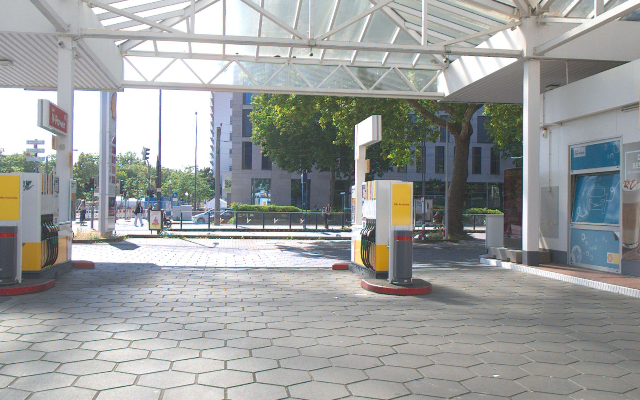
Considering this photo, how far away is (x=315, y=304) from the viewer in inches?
356

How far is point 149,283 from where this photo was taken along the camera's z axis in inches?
447

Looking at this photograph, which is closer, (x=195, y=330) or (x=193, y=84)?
(x=195, y=330)

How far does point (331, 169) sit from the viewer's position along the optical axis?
63.7 m

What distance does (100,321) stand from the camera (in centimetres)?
751

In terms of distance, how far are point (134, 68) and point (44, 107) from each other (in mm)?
7327

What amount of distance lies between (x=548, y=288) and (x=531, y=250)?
3721 millimetres

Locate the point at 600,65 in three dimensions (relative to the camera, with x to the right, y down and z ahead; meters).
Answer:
(7.16, -3.27, 15.66)

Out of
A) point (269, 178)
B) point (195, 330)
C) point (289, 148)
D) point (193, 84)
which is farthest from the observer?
point (269, 178)

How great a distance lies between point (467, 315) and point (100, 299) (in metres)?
5.54

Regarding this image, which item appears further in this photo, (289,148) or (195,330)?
(289,148)

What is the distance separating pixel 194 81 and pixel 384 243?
10.2 metres

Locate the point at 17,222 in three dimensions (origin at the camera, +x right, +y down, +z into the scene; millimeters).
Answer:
(-4973, 353, 9962)

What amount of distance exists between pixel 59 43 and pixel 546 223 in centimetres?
1259

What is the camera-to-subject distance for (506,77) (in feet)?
56.4

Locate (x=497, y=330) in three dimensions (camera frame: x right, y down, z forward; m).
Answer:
(2.12, 1.49, 7.35)

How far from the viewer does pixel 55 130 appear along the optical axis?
1224cm

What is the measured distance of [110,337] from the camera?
21.8 ft

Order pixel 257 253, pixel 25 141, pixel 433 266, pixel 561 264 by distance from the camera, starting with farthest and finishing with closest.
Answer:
pixel 25 141
pixel 257 253
pixel 433 266
pixel 561 264

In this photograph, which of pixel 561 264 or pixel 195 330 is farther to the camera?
pixel 561 264

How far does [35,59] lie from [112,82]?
3035 millimetres

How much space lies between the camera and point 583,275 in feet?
41.2

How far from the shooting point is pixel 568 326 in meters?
7.71
